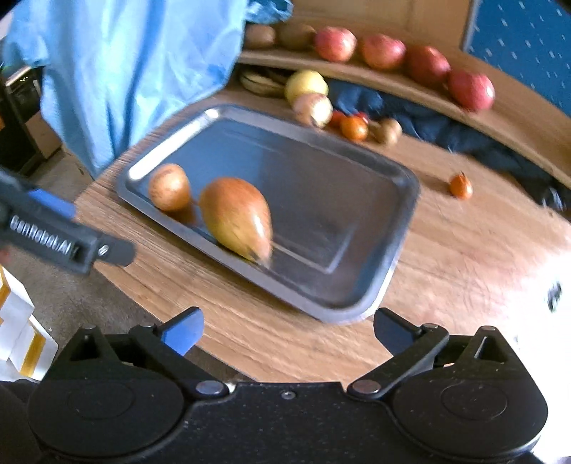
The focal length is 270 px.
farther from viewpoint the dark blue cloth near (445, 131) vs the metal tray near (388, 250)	The dark blue cloth.
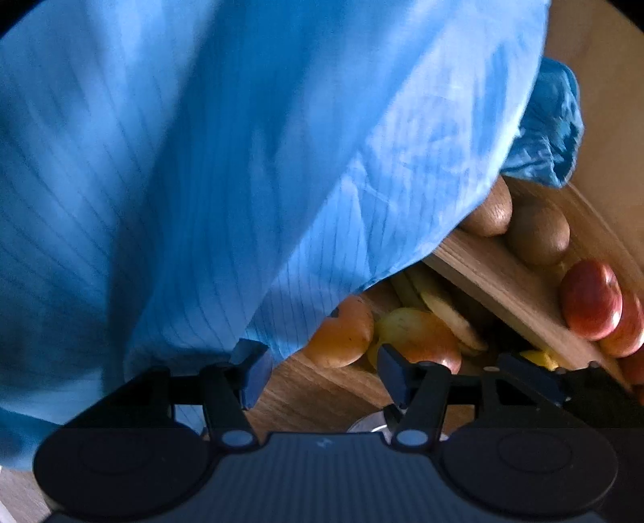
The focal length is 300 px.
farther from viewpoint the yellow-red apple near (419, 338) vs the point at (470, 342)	The point at (470, 342).
